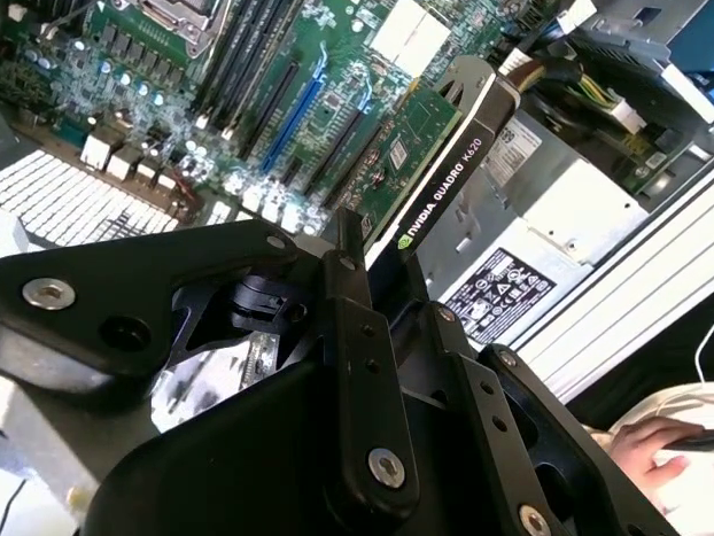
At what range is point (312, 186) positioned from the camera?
39.1cm

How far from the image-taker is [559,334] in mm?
526

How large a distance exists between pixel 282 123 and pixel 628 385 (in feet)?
2.766

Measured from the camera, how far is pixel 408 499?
0.208 feet

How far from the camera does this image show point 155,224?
1.149ft

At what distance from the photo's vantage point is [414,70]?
34.5cm

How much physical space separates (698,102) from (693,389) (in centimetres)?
80.8

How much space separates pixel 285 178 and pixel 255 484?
0.344 metres

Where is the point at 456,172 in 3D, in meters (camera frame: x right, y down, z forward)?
(0.033, -0.031, 0.149)

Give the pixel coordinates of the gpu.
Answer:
(421, 145)

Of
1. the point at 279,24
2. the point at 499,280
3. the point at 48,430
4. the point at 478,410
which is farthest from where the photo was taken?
the point at 279,24

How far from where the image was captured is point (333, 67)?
34.5cm

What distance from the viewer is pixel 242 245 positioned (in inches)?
3.92

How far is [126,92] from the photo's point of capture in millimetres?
348

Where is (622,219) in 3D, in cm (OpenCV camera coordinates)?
(15.5, -2.8, 26.3)

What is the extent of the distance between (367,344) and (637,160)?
275 millimetres

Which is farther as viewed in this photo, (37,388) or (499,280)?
(499,280)

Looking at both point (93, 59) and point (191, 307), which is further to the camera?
point (93, 59)
